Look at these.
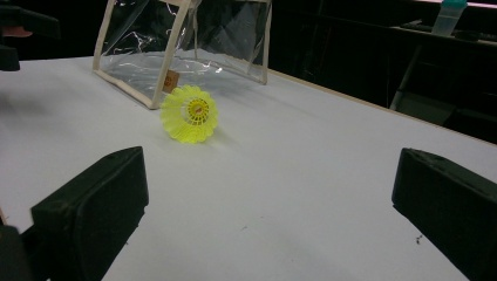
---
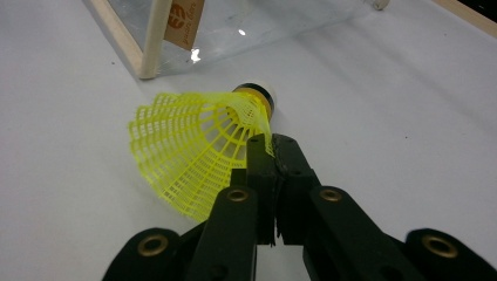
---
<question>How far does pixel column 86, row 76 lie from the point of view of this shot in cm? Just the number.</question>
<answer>15.9</answer>
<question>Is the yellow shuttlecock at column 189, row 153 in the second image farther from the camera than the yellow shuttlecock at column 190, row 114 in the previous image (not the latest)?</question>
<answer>no</answer>
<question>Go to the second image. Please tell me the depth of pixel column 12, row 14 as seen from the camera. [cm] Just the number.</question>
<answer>18.2</answer>
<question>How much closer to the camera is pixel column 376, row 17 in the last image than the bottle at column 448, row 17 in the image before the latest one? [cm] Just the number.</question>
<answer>73.6</answer>
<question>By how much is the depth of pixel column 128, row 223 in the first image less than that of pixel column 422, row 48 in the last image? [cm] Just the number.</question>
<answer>15.2</answer>
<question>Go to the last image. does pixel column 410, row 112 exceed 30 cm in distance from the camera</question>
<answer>no</answer>
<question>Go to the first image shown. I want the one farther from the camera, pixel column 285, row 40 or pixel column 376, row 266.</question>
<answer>pixel column 285, row 40</answer>
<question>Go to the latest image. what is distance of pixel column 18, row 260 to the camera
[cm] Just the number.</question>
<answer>10.3</answer>
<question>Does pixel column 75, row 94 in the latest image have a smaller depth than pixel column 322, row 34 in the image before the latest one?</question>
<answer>yes</answer>
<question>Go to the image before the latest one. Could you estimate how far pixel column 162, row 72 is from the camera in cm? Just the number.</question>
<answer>35.0</answer>
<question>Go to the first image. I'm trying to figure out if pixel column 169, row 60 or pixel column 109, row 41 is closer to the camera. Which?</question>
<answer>pixel column 169, row 60</answer>
